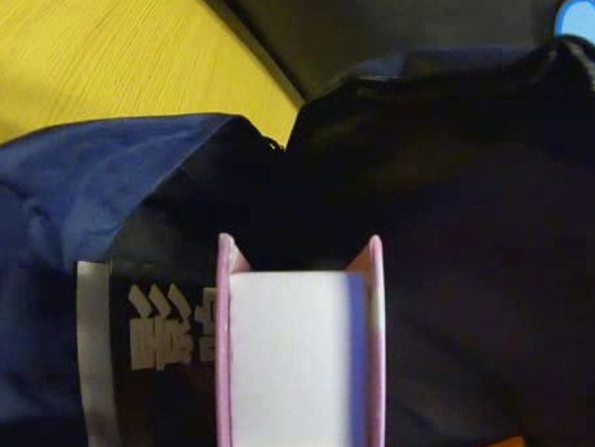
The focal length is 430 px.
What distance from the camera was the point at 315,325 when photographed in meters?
0.096

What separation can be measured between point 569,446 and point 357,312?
14.6 cm

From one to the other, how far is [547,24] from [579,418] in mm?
417

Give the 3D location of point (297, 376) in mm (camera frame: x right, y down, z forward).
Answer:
(0, 40, 92)

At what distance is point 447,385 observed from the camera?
7.08 inches

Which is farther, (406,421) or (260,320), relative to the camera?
(406,421)

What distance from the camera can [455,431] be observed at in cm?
17.7

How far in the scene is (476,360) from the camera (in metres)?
0.173

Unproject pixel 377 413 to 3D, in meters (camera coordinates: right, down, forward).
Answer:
(0.018, 0.050, 0.087)

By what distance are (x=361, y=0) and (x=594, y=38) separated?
255mm

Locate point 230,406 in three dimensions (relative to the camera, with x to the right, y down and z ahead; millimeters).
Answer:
(-16, 48, 89)

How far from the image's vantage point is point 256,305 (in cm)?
9.6

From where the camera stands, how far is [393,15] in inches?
14.98

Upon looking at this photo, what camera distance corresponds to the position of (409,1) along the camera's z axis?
359mm

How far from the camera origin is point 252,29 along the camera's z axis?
448 millimetres

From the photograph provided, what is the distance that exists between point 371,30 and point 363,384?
0.429 m

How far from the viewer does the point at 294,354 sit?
9.3cm

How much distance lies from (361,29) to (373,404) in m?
0.434

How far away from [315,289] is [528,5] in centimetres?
41.6
